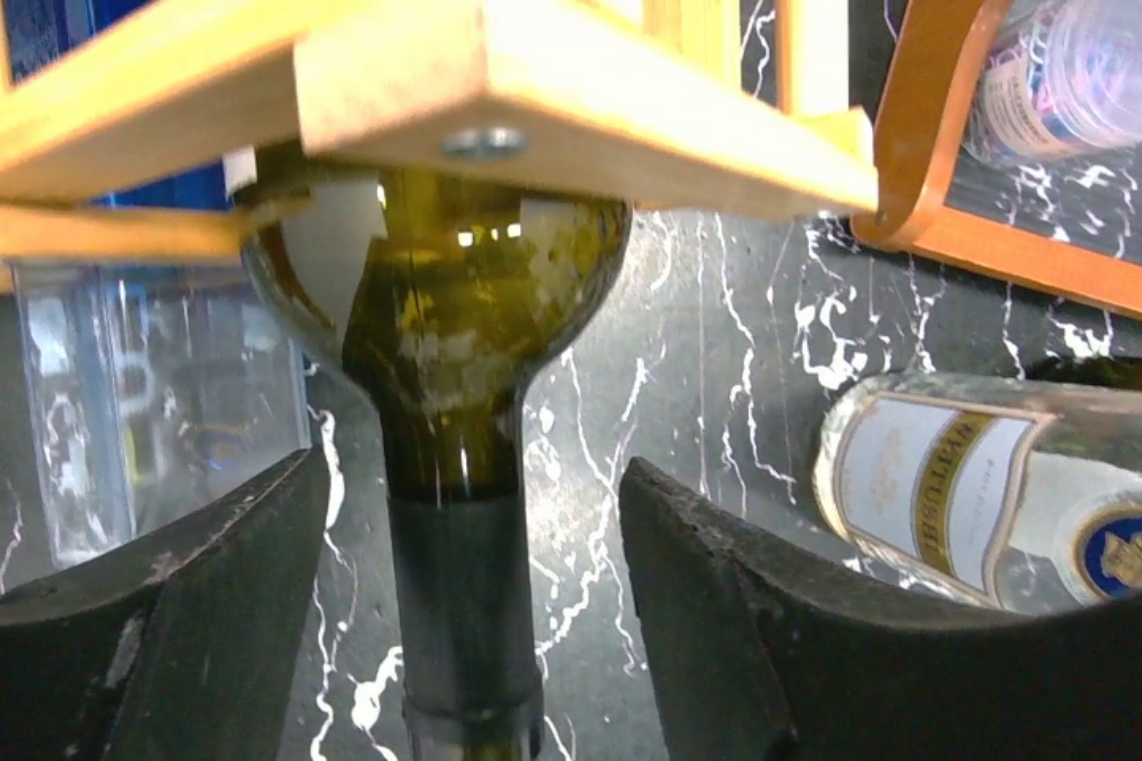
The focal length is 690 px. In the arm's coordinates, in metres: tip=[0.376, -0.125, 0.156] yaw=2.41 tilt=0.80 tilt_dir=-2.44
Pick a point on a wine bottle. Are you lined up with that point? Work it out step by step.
Wine bottle: pixel (438, 317)
Where the gripper would land if lowered vertically: (468, 468)
Offset right in the image ≈ -0.010 m
Offset up in the image ≈ 0.032 m
Image right, in the arm's axes = (cos(yaw), sin(yaw)) = (cos(2.41), sin(2.41)) = (-0.744, 0.668)
Image up, in the arm's axes = (-sin(yaw), cos(yaw)) = (-0.668, -0.744)
Move = offset right * image right + offset up * image up = -0.010 * (-0.744, 0.668) + 0.032 * (-0.668, -0.744) = (-0.014, -0.030) m
Goal = tip + move = (0.376, -0.125) + (-0.014, -0.030) = (0.362, -0.155) m
Length of the move = sqrt((-0.014)^2 + (-0.030)^2) = 0.033 m
Lined up (within 0.02 m)? 0.033 >= 0.02, so no
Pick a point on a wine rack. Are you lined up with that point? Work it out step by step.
Wine rack: pixel (582, 95)
Where the gripper would land if lowered vertically: (468, 468)
Offset right in the image ≈ -0.005 m (measured parallel to the ground, though from here the point appears right of the landing spot)
Offset up in the image ≈ 0.047 m
Image right, in the arm's axes = (cos(yaw), sin(yaw)) = (cos(2.41), sin(2.41)) = (-0.744, 0.668)
Image up, in the arm's axes = (-sin(yaw), cos(yaw)) = (-0.668, -0.744)
Move = offset right * image right + offset up * image up = -0.005 * (-0.744, 0.668) + 0.047 * (-0.668, -0.744) = (-0.028, -0.038) m
Goal = tip + move = (0.376, -0.125) + (-0.028, -0.038) = (0.348, -0.163) m
Length of the move = sqrt((-0.028)^2 + (-0.038)^2) = 0.047 m
Lined up (within 0.02 m)? 0.047 >= 0.02, so no
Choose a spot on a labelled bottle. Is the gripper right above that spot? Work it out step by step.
Labelled bottle: pixel (977, 493)
Where the gripper would land if lowered vertically: (468, 468)
Offset right in the image ≈ 0.170 m
Offset up in the image ≈ -0.022 m
Image right, in the arm's axes = (cos(yaw), sin(yaw)) = (cos(2.41), sin(2.41)) = (-0.744, 0.668)
Image up, in the arm's axes = (-sin(yaw), cos(yaw)) = (-0.668, -0.744)
Move = offset right * image right + offset up * image up = 0.170 * (-0.744, 0.668) + (-0.022) * (-0.668, -0.744) = (-0.112, 0.130) m
Goal = tip + move = (0.376, -0.125) + (-0.112, 0.130) = (0.264, 0.005) m
Length of the move = sqrt((-0.112)^2 + 0.130^2) = 0.172 m
Lined up (within 0.02 m)? 0.172 >= 0.02, so no
